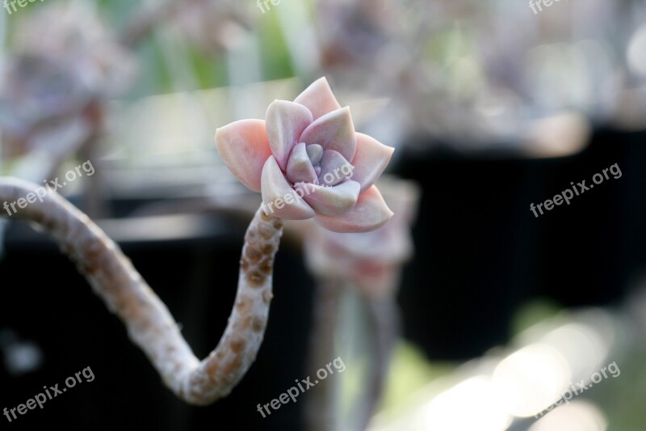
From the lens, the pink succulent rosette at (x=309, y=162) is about 0.294 m away.
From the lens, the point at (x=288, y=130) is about 0.296 m away.
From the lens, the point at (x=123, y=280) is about 0.353 m away.
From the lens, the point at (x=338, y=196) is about 0.285 m away.
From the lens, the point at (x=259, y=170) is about 0.298 m away.
